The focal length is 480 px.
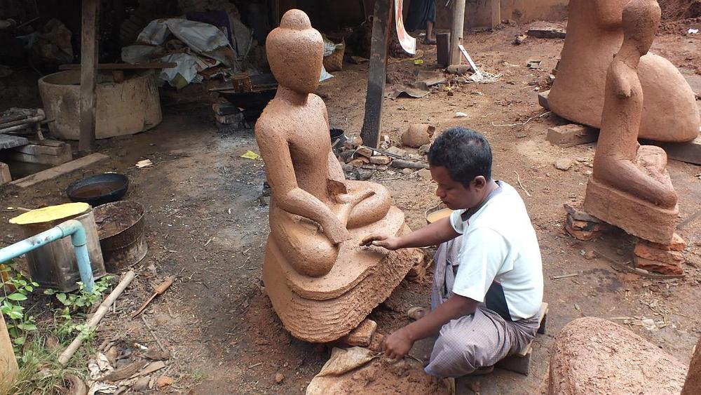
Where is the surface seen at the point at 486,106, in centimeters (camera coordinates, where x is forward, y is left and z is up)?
(724, -203, 136)

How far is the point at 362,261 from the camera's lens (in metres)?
2.74

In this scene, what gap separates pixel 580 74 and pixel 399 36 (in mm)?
2108

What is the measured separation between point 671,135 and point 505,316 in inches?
152

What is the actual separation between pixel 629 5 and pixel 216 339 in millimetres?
3530

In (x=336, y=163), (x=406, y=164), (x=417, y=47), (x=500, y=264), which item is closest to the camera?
(x=500, y=264)

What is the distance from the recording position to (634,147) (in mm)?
3465

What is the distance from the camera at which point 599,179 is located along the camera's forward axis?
142 inches

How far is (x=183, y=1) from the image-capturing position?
9.12m

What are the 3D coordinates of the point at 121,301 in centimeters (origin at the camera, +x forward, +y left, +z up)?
(329, 156, -71)

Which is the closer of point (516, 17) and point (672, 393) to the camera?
point (672, 393)

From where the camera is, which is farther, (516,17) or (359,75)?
(516,17)

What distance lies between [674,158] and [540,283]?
3.89 meters

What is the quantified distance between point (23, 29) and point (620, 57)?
10041mm

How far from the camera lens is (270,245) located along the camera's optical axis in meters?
3.00

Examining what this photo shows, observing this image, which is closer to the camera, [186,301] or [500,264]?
[500,264]

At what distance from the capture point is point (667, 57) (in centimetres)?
863

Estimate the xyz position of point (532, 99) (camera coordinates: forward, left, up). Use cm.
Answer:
(732, -276, 148)

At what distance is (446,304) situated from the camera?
217cm

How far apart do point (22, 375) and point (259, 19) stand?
28.8 feet

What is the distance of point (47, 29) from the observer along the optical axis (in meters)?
8.79

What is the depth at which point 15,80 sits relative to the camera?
830 centimetres

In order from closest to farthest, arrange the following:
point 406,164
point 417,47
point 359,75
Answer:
point 406,164 < point 359,75 < point 417,47
